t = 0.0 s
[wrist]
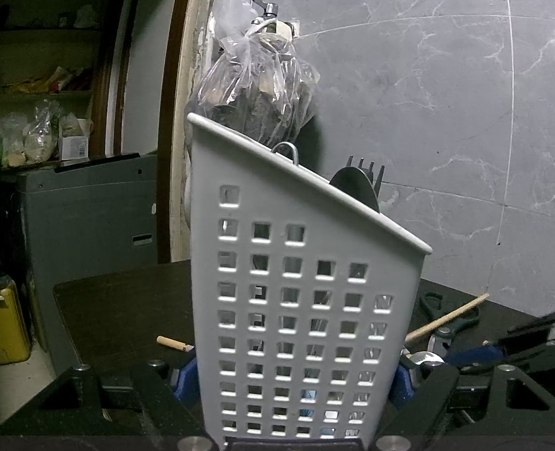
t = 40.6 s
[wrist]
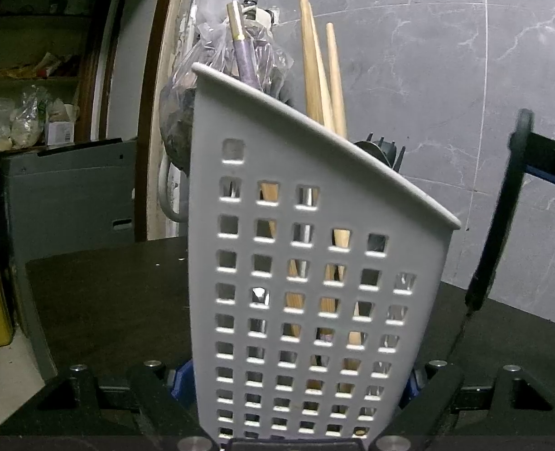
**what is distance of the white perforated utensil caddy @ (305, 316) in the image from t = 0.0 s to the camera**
I'd estimate 3.8 inches.

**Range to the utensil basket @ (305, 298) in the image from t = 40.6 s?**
Close to 3.6 inches.

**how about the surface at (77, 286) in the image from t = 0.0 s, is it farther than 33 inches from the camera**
Nope

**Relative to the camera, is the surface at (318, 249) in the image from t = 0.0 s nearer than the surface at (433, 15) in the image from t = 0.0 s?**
Yep

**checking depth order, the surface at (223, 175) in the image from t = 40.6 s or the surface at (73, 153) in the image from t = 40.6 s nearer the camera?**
Looks like the surface at (223, 175) in the image from t = 40.6 s.

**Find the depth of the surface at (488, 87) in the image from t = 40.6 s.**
15.2 inches from the camera.

